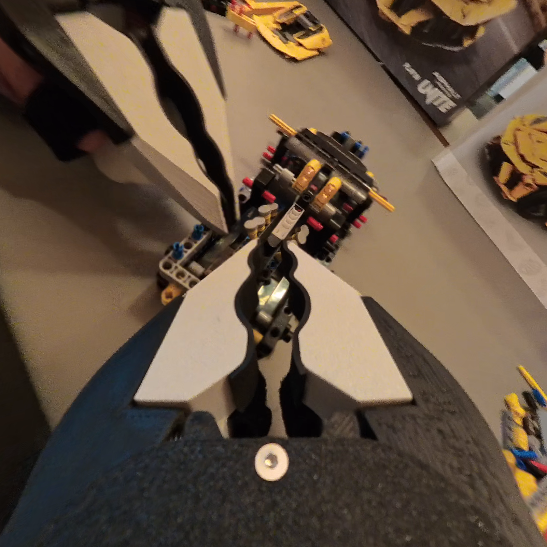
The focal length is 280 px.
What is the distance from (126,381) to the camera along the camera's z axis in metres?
0.068

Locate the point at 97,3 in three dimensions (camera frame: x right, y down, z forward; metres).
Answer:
(-0.072, -0.110, 0.113)

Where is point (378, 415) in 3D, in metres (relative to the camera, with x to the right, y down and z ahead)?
(0.023, 0.031, 0.061)

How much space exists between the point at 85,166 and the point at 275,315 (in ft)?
0.504

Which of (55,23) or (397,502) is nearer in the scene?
(397,502)

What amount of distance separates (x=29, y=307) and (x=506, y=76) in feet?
1.725

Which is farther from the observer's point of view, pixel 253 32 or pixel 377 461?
pixel 253 32

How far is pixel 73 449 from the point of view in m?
0.056

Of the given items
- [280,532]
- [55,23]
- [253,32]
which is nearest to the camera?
[280,532]

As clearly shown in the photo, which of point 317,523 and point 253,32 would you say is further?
point 253,32

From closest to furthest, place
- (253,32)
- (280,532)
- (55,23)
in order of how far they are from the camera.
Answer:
(280,532), (55,23), (253,32)

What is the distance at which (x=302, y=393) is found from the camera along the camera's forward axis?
0.073 meters

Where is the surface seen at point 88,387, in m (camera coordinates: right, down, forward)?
(-0.045, 0.028, 0.067)

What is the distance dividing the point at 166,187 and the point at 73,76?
4.9 centimetres

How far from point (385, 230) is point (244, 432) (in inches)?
8.42

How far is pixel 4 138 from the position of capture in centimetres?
16.5

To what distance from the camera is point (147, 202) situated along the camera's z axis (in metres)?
0.183

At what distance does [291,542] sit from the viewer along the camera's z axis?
41mm

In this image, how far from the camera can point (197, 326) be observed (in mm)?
84

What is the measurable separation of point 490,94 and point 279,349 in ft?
2.232

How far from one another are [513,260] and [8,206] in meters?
0.470

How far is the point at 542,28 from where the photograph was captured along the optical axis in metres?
0.300

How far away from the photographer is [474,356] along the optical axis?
0.801ft
